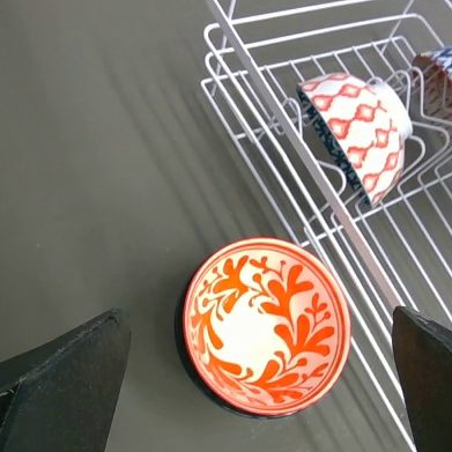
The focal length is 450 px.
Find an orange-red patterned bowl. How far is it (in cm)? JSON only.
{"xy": [266, 312], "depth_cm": 33.9}
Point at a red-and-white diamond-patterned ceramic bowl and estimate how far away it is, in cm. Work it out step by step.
Pixel: (361, 120)
Endpoints: (332, 73), (398, 179)
Apparent span = √((398 - 332)² + (179 - 73)²) = 125 px
Real span ≈ 9.3 cm
Distance = focal length · real span / apparent span = 450 · 9.3 / 125 = 33.5 cm
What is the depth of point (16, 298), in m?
0.31
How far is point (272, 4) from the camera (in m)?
0.49
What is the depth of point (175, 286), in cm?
35.1
